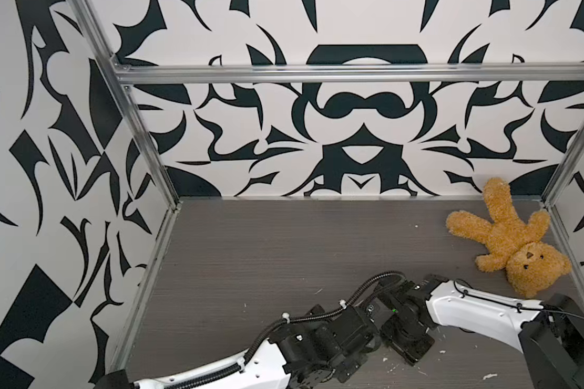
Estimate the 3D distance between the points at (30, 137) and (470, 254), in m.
1.015
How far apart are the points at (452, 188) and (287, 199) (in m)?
0.527
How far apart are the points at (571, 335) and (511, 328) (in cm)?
8.8
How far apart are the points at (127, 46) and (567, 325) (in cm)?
104.9
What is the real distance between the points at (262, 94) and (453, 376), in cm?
82.6
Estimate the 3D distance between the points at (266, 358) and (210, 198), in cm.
86.9
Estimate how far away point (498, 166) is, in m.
1.203
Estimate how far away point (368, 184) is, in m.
1.252
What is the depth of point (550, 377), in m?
0.498
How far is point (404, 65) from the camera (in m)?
0.959
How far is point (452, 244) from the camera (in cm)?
112.5
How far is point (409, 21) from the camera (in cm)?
88.2
